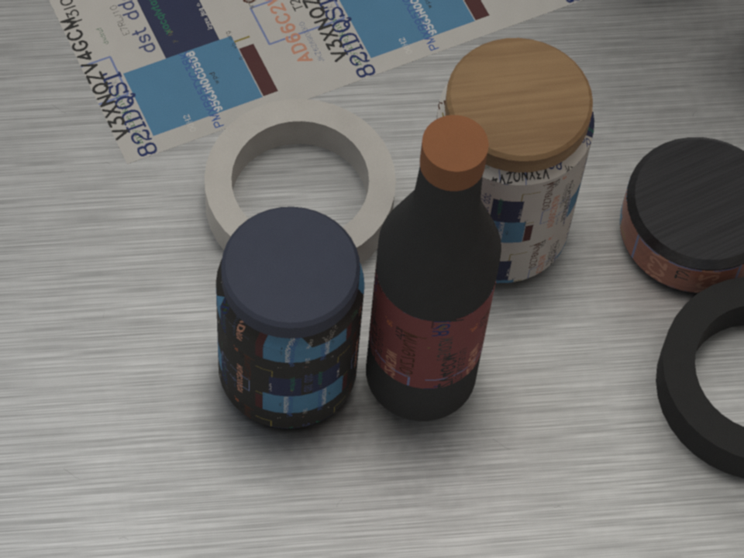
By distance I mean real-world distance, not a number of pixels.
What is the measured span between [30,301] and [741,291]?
386mm

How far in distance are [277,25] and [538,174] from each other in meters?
0.243

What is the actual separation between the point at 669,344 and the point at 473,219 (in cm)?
19.6

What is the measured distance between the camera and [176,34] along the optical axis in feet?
4.264

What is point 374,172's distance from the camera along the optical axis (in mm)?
1233

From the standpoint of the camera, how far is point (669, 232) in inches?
47.66

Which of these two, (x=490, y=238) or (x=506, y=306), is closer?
(x=490, y=238)

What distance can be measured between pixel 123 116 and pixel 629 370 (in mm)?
321

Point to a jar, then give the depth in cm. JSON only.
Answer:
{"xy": [526, 143], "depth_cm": 112.1}

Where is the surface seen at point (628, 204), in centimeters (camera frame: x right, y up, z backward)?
(14.1, 4.1, -122.2)

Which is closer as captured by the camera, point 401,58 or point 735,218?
point 735,218

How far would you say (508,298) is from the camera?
1226 millimetres

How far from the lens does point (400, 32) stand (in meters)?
1.308

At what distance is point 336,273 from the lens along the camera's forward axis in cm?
109.5

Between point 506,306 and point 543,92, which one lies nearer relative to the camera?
point 543,92

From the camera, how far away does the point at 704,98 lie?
1.296 metres

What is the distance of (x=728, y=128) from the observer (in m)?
1.287

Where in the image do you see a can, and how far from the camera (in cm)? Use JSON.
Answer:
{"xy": [687, 213], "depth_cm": 121.7}

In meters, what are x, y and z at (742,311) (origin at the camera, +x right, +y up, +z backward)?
(0.201, -0.018, -1.210)
